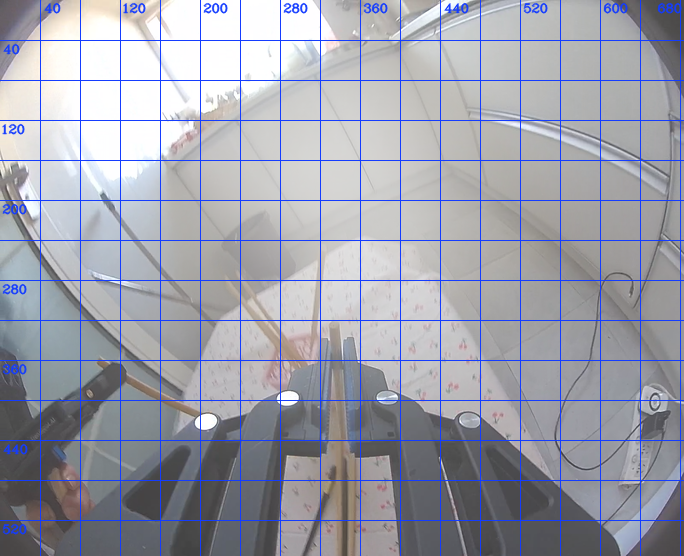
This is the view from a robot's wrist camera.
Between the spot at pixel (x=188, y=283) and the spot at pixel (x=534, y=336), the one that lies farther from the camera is the spot at pixel (x=188, y=283).
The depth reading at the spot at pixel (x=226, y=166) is 1084 mm.
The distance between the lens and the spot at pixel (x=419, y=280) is 466 mm.
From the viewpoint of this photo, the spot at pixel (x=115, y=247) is 610 mm away.
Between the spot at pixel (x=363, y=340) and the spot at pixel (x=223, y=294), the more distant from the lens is the spot at pixel (x=223, y=294).
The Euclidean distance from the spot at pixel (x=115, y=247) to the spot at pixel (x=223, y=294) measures 564 mm.
